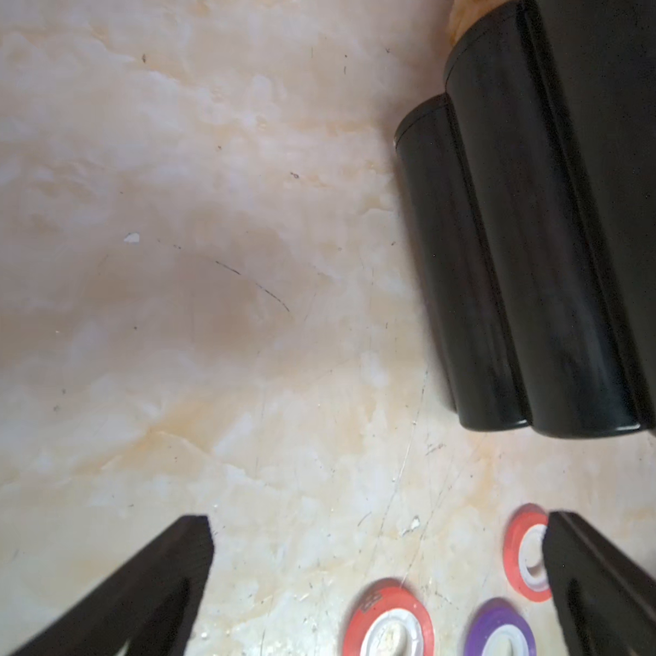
The side of the gripper that the purple tape is on is the right.
Looking down the gripper's axis, the fingertips are behind the purple tape by 6.7cm.
In the gripper frame, the vertical correction needed to align with the purple tape is 18.0cm down.
